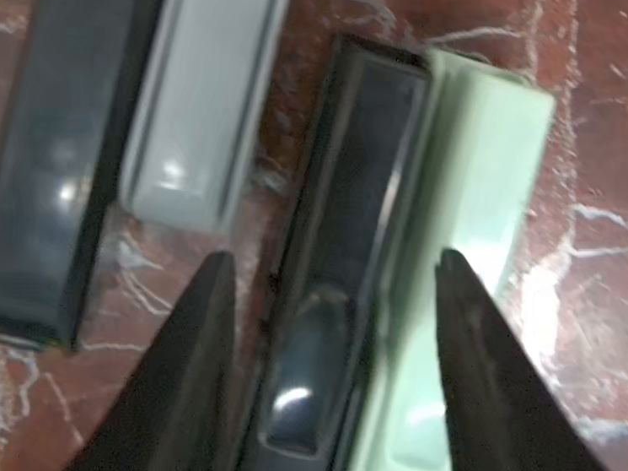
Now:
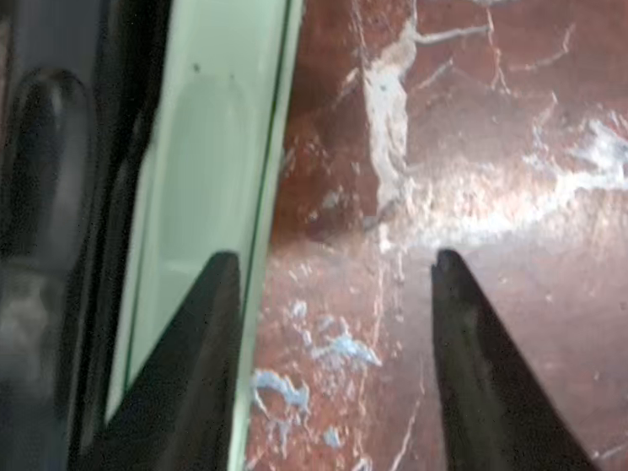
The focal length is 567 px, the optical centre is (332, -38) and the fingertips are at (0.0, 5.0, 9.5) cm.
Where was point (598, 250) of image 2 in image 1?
out of view
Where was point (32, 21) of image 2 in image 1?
[317, 244]
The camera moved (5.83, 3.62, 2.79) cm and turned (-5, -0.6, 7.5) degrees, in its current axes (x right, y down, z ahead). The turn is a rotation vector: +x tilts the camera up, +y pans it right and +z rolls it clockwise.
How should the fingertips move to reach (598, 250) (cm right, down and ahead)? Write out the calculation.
In image 1: out of view, so can't triangulate
Depth: about 14.6 cm
Right of the camera: about 6.9 cm
Down from the camera: about 6.9 cm
From the fingertips = (right, down, depth) - fingertips = (6.9, 6.9, 14.6) - (0.0, 5.0, 9.5) = (6.9, 1.9, 5.1) cm
Is that point where the fingertips would close? no
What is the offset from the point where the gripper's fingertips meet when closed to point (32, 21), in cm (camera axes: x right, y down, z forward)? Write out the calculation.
In image 1: (317, 244)
Lens distortion: small
With the camera's turn undone = (317, 244) rotated by (5, 0.6, -7.5) degrees = (356, 184)
Disparity in x = 356 - 32 = 324 px
Pixels from centre = 356 - 332 = 24 px
Depth = (focal length * move right - pixels from centre * move ahead) / disparity = (567 * 5.83 - 24 * 2.79) / 324 = (3305.61 - 66.96) / 324 = 3238.65 / 324 = 10.0 cm
Right of the camera = (x - centre x) * depth / focal length = (32 - 332) * 10.0 / 567 = -5.3 cm
Down from the camera = (y - centre y) * depth / focal length = (21 - (-38)) * 10.0 / 567 = 1.0 cm
From the fingertips = (right, down, depth) - fingertips = (-5.3, 1.0, 10.0) - (0.0, 5.0, 9.5) = (-5.3, -4.0, 0.5) cm
Is that point where the fingertips would close? no
